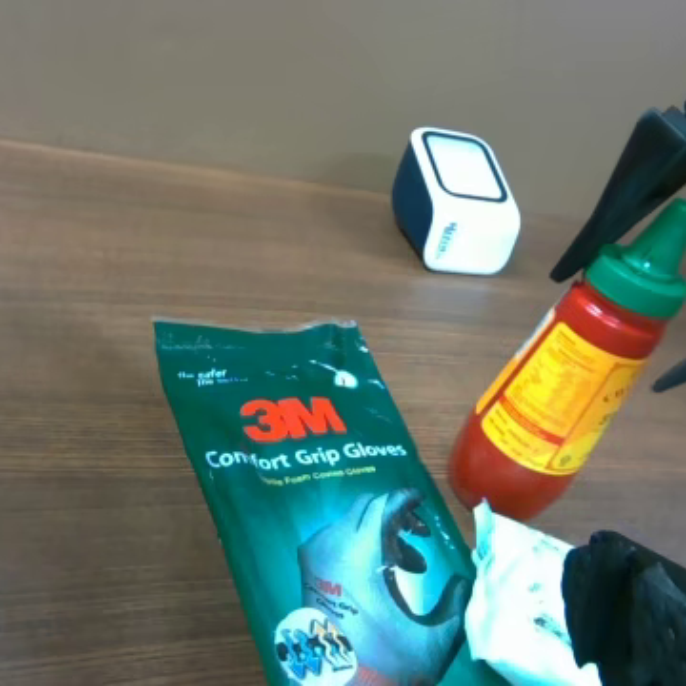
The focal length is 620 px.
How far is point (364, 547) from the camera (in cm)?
28.0
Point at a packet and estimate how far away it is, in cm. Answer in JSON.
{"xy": [343, 544], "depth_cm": 27.8}
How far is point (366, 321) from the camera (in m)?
0.464
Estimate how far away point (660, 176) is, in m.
0.236
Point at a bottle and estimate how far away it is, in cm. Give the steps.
Position in the image: (555, 397)
Endpoints: (486, 499), (685, 201)
Apparent span = sqrt((685 - 486)**2 + (499 - 201)**2) = 358 px
Real span ~ 16.5 cm
Depth = focal length * real span / apparent span = 620 * 16.5 / 358 = 28.6 cm
